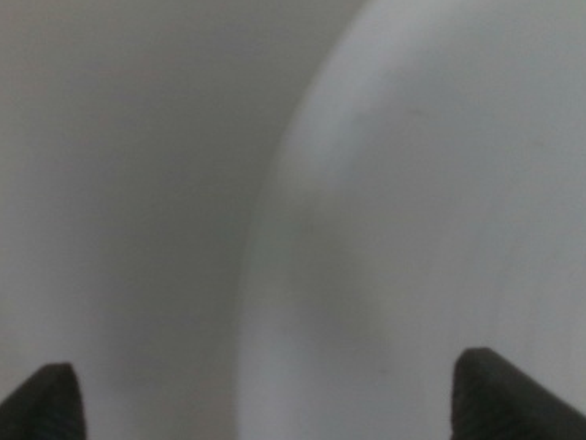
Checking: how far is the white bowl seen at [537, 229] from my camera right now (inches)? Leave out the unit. 5.7
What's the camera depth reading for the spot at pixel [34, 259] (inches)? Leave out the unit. 5.1
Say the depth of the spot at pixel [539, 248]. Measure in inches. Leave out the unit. 5.7
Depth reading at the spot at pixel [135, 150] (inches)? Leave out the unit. 5.4
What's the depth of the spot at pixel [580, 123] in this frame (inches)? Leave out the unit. 5.8
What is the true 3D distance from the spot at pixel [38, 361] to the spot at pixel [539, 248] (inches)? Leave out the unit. 3.8
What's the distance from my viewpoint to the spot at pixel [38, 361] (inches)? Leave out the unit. 5.1
